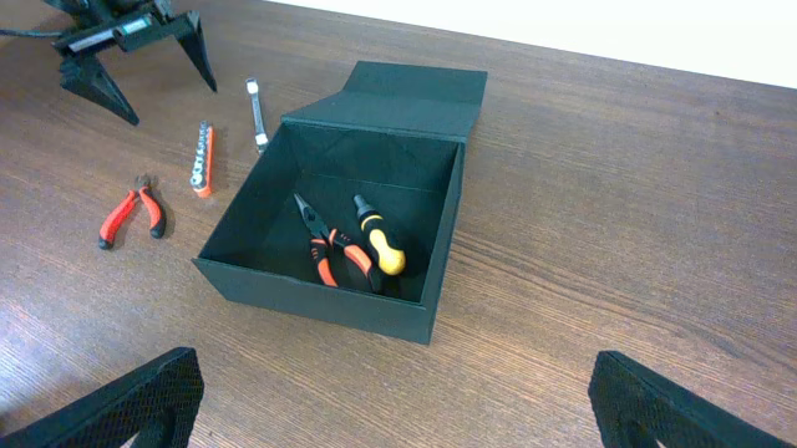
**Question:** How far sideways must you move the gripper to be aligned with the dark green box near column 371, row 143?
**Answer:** 1.1 inches to the left

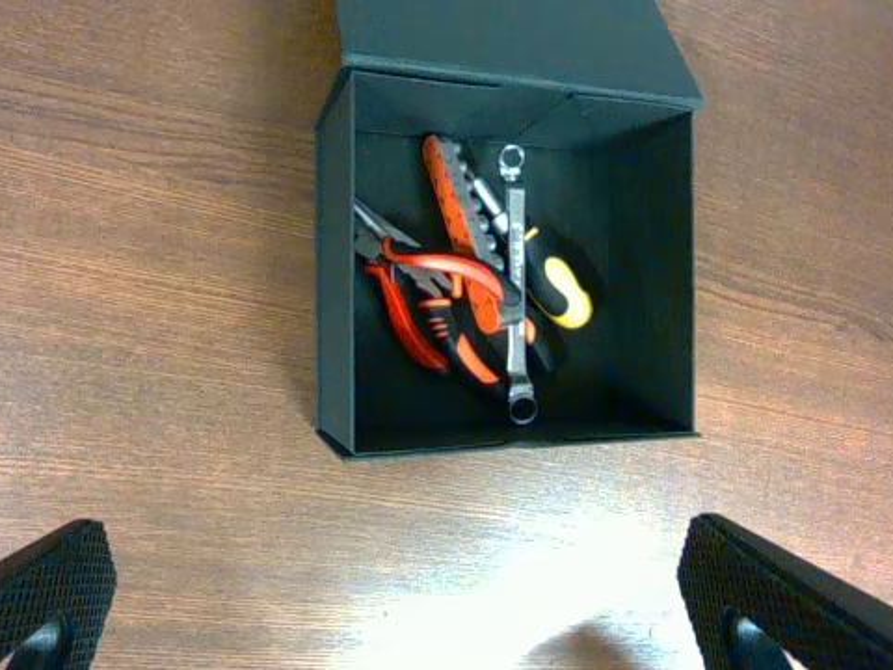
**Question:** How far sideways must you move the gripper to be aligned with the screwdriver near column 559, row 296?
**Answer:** 3.7 inches to the right

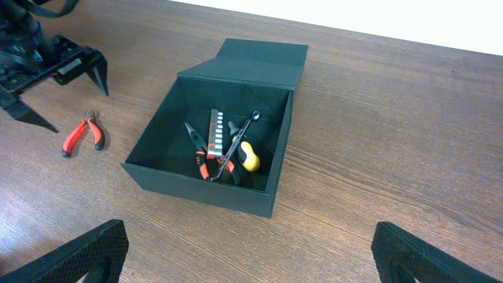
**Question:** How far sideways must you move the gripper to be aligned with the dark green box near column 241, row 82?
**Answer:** 0.6 inches to the left

